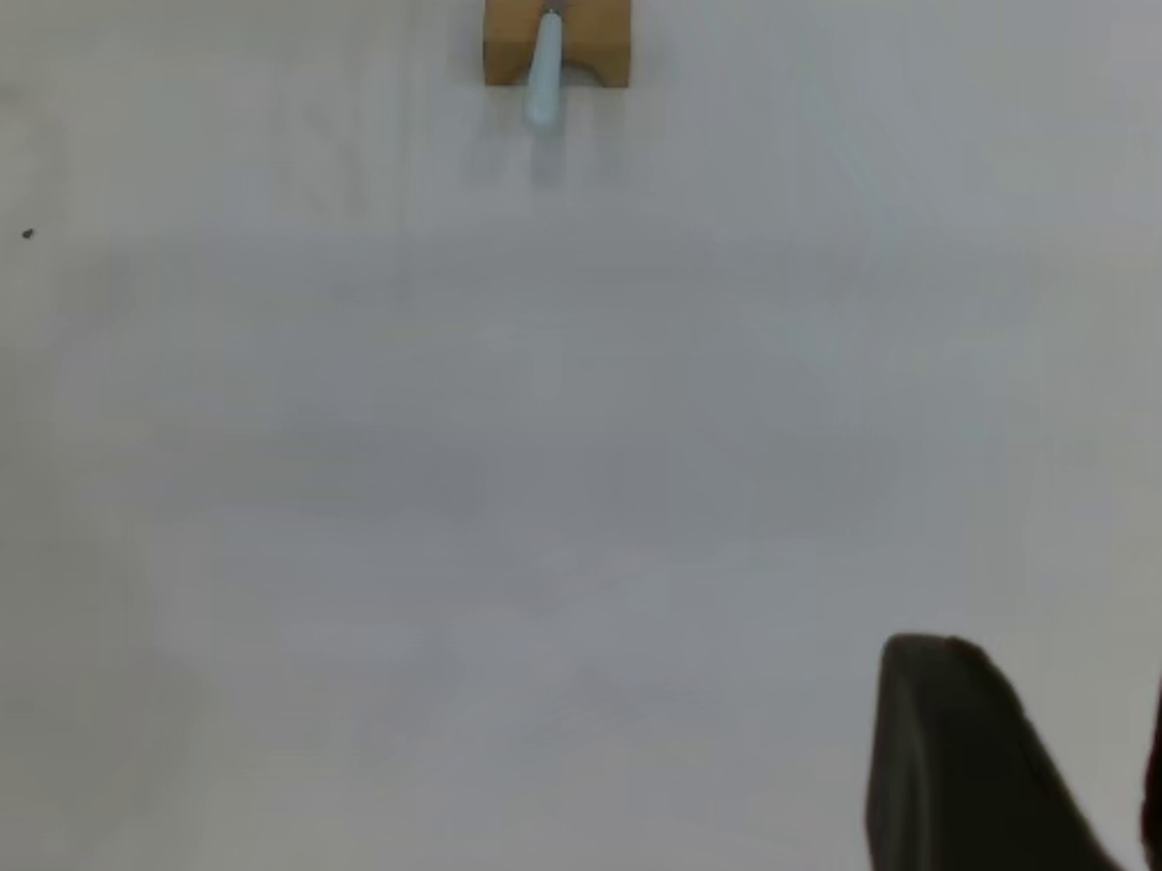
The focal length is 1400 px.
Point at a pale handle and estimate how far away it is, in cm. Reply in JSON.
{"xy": [544, 93], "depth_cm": 56.0}
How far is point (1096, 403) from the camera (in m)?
0.515
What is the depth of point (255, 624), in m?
0.478
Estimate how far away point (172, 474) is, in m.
0.506
